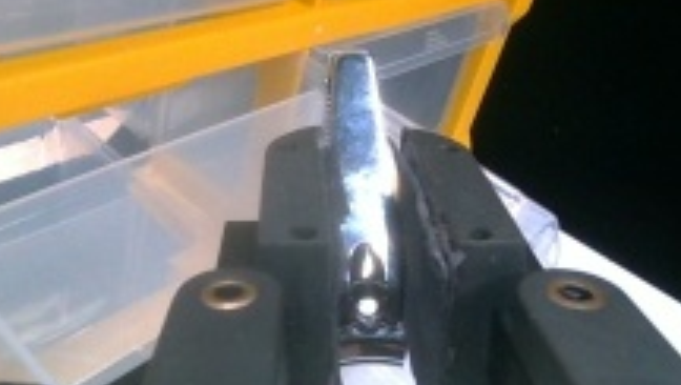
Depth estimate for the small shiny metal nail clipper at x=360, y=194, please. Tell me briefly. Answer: 10.1 cm.
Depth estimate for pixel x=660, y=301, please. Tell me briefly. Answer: 49.1 cm.
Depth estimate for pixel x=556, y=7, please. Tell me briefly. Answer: 103.1 cm.
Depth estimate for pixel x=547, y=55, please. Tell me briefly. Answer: 106.0 cm.
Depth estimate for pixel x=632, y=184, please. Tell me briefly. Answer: 103.8 cm.
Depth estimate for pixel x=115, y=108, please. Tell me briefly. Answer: 17.2 cm.
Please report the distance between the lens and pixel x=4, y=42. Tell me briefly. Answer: Roughly 13.1 cm from the viewpoint.
